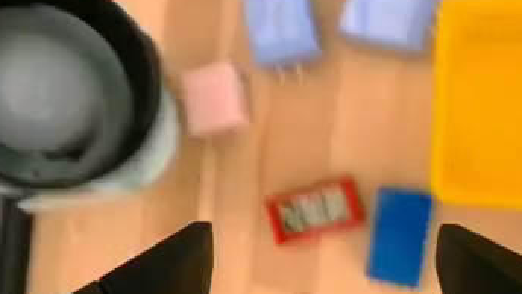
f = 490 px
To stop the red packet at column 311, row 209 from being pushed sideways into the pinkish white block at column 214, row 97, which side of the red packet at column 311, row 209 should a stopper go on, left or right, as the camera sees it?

Left.

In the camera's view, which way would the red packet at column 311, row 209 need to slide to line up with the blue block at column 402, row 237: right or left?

Right.

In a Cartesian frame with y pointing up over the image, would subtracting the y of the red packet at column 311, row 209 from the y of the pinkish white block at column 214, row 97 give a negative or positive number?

Positive.

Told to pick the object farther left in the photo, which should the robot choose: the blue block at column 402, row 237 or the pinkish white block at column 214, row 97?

The pinkish white block.

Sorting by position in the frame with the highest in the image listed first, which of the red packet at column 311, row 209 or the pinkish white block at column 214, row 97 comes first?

The pinkish white block.

